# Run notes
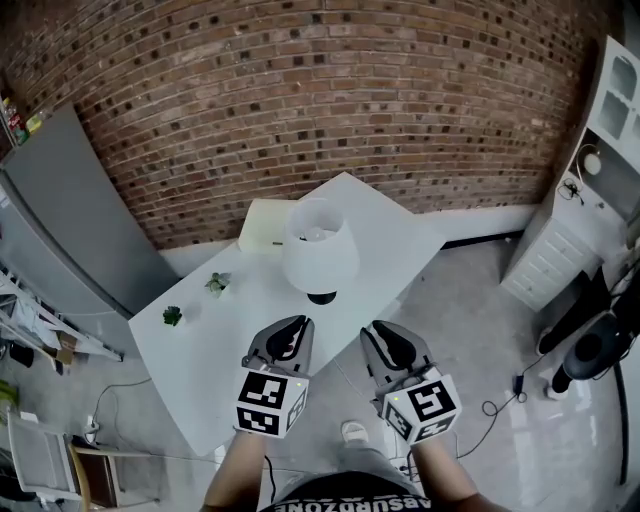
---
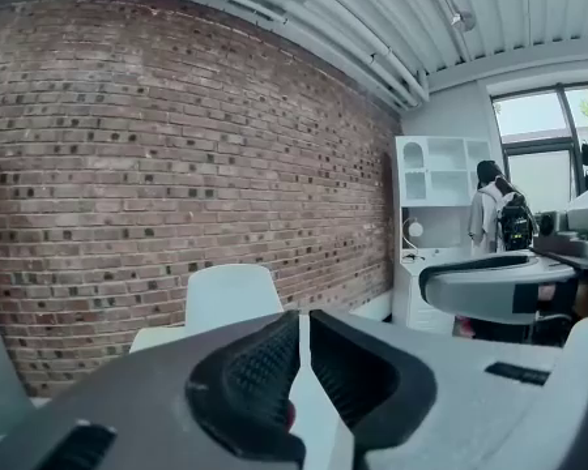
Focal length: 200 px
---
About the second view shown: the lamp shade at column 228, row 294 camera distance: 0.3 m.
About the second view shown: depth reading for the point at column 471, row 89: 1.4 m.
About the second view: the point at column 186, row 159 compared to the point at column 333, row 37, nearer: The point at column 186, row 159.
